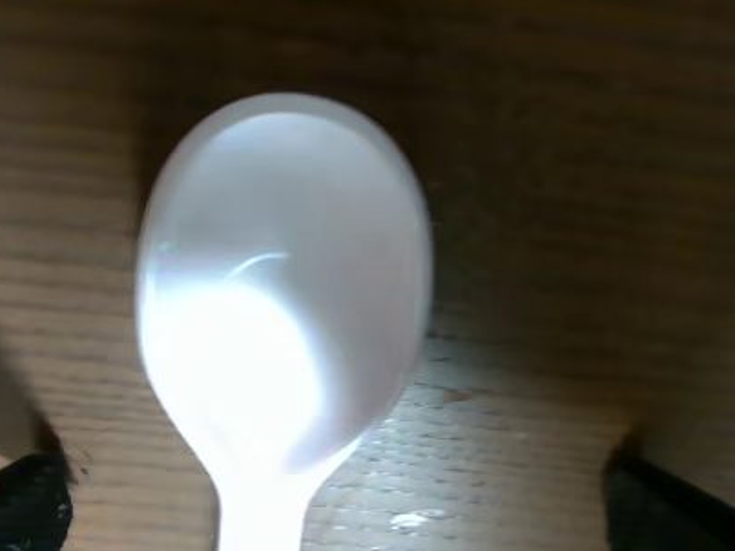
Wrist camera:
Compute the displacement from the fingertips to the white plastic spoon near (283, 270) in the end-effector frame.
Left by 0.4 cm, then up by 4.3 cm, then back by 1.0 cm
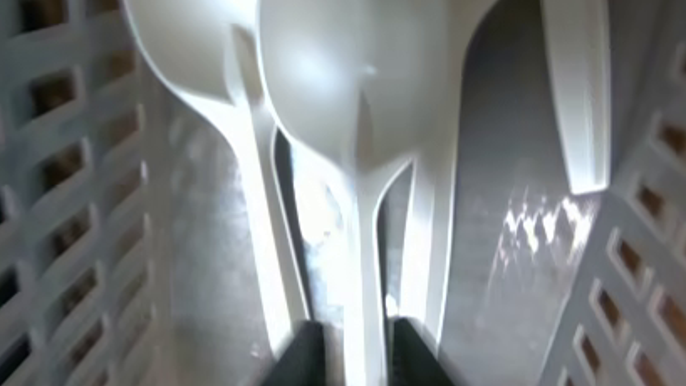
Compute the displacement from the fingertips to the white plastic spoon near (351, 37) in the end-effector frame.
Right by 0.0 cm, then up by 5.2 cm, then forward by 2.3 cm
